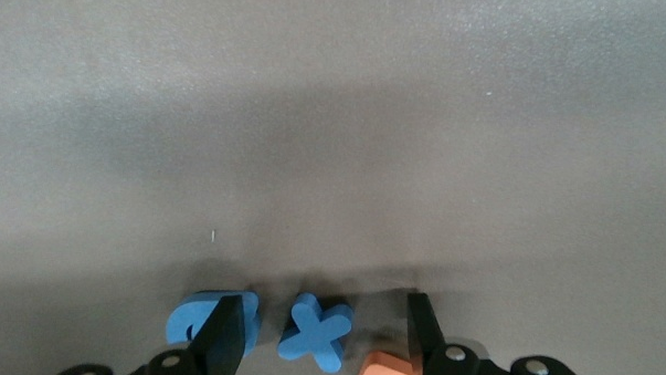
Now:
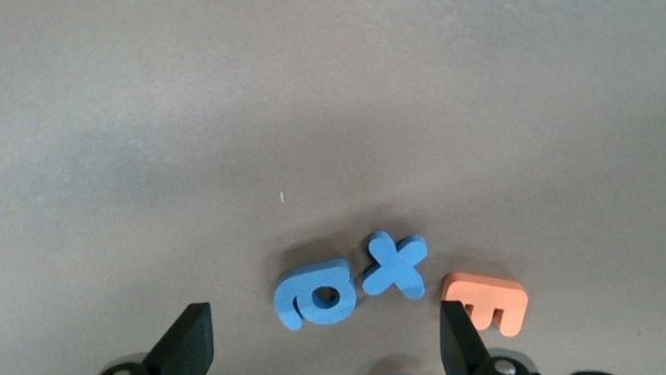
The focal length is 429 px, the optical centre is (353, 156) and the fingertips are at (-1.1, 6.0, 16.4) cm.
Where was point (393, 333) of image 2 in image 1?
out of view
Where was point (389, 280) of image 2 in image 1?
[306, 348]
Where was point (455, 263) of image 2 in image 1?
[379, 343]
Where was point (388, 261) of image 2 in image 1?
[308, 329]
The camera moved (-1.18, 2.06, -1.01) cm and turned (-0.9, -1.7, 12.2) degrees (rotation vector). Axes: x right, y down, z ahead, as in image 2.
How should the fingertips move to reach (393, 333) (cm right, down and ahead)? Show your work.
Match in image 1: out of view, so can't triangulate
Depth ≈ 17.9 cm
Right of the camera = (x - centre x) · depth / focal length = (393 - 353) · 17.9 / 429 = 1.7 cm
Down from the camera = (y - centre y) · depth / focal length = (333 - 156) · 17.9 / 429 = 7.4 cm
From the fingertips = (right, down, depth) - fingertips = (1.7, 7.4, 17.9) - (-1.1, 6.0, 16.4) = (2.8, 1.4, 1.5) cm
Between the fingers? maybe
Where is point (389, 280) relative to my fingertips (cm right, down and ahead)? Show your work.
Match in image 1: (306, 348)
Lens distortion: small
With the camera's turn undone = (306, 348) rotated by (0.9, 1.7, -12.2) degrees = (360, 344)
Parallax in y = 344 - 280 = 64 px
Pixels from centre = 344 - 156 = 188 px
Depth = (focal length · move down - pixels from centre · move ahead) / parallax = (429 · 2.06 - 188 · (-1.01)) / 64 = (883.74 - (-189.88)) / 64 = 1073.62 / 64 = 16.8 cm
Right of the camera = (x - centre x) · depth / focal length = (389 - 353) · 16.8 / 429 = 1.4 cm
Down from the camera = (y - centre y) · depth / focal length = (280 - 156) · 16.8 / 429 = 4.9 cm
From the fingertips = (right, down, depth) - fingertips = (1.4, 4.9, 16.8) - (-1.1, 6.0, 16.4) = (2.5, -1.1, 0.4) cm
Between the fingers? maybe
